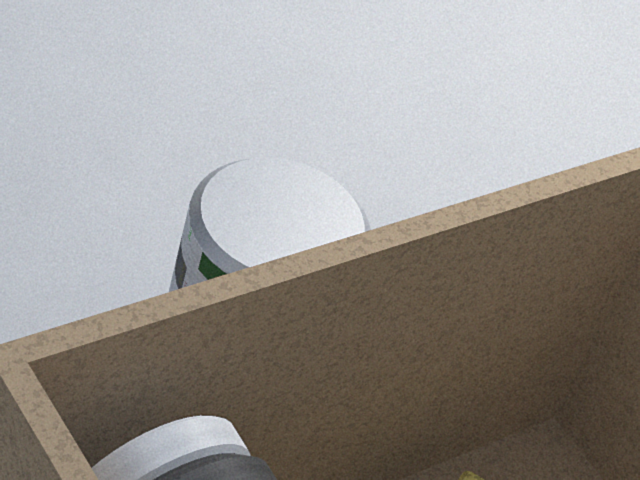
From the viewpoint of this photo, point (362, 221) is 69.9 centimeters away.
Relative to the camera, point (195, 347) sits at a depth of 58.3 centimeters.
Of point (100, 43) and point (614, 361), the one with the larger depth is point (100, 43).
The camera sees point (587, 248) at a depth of 68.9 centimeters.
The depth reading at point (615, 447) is 76.2 centimeters.
